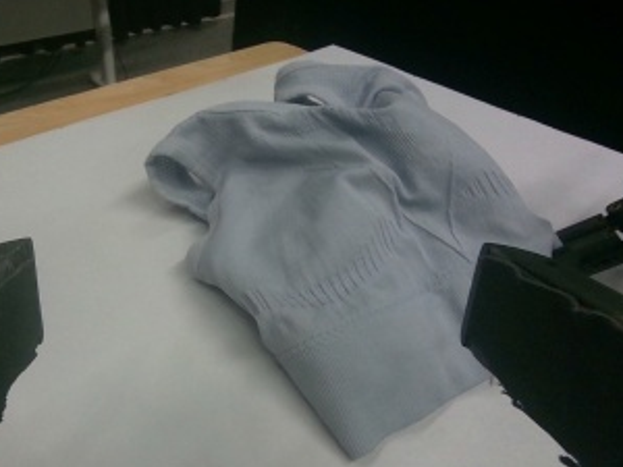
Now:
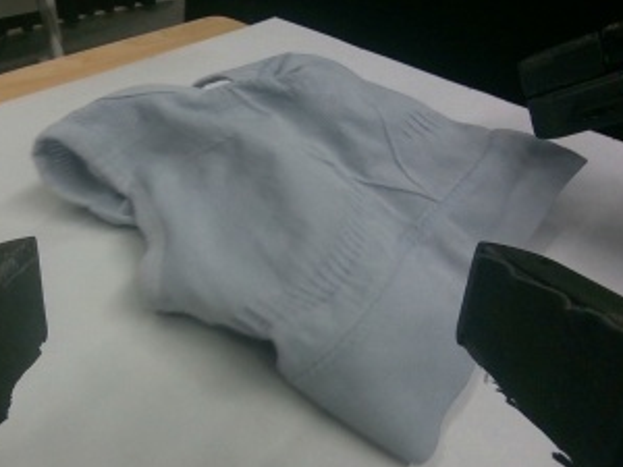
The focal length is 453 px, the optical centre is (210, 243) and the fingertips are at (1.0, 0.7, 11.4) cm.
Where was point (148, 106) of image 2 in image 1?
[238, 124]
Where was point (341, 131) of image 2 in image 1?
[407, 172]
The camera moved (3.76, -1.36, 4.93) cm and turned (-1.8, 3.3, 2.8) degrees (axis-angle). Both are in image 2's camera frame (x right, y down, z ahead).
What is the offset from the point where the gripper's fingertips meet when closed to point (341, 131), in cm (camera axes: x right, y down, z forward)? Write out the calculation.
In image 1: (407, 172)
Lens distortion: small
Without the rotation = (407, 172) rotated by (1.8, -3.3, -2.8) degrees = (374, 150)
Disparity in x = 374 - 341 = 33 px
Pixels from centre = 374 - 210 = 164 px
Depth = (focal length * move right - pixels from centre * move ahead) / disparity = (453 * 3.76 - 164 * 4.93) / 33 = (1703.28 - 808.52) / 33 = 894.76 / 33 = 27.1 cm
Right of the camera = (x - centre x) * depth / focal length = (341 - 210) * 27.1 / 453 = 7.8 cm
Down from the camera = (y - centre y) * depth / focal length = (131 - 243) * 27.1 / 453 = -6.7 cm
Offset = (right, down, depth) - fingertips = (7.8, -6.7, 27.1) - (1.0, 0.7, 11.4) = (6.8, -7.4, 15.7) cm
Would the fingertips close on that exact spot? no
